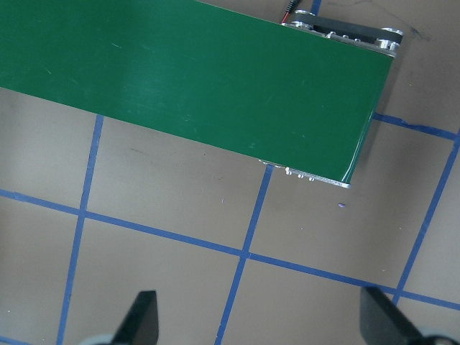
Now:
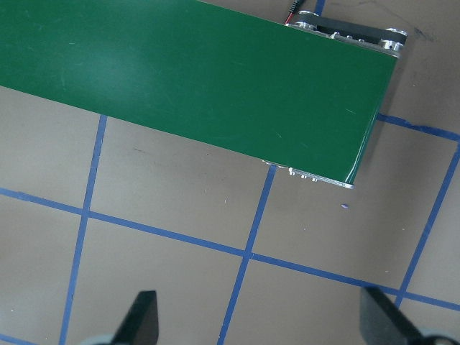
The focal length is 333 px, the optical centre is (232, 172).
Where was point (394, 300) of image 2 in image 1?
[392, 300]
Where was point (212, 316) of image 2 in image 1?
[209, 316]
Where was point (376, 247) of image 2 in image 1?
[373, 246]
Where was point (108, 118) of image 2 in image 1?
[104, 119]
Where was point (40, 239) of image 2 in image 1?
[37, 240]
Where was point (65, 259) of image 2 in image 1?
[62, 260]
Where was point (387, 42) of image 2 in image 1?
[382, 42]
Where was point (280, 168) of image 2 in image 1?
[277, 168]
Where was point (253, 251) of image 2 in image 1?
[250, 250]
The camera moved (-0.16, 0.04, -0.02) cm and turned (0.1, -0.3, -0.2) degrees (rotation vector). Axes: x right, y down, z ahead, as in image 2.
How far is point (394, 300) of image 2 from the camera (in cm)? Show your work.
Same point in image 1: (392, 300)
Lens distortion: small
Without the rotation = (392, 300) rotated by (-0.1, 0.3, 0.2) degrees = (394, 302)
Shift in y = 302 - 300 = 2 px, too small to triangulate
Depth ≈ 49.8 cm
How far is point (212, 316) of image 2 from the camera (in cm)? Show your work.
Same point in image 1: (209, 316)
Lens distortion: small
Without the rotation = (209, 316) rotated by (-0.1, 0.3, 0.2) degrees = (210, 317)
Shift in x = 210 - 212 = -2 px, too small to triangulate
Depth ≈ 51.3 cm
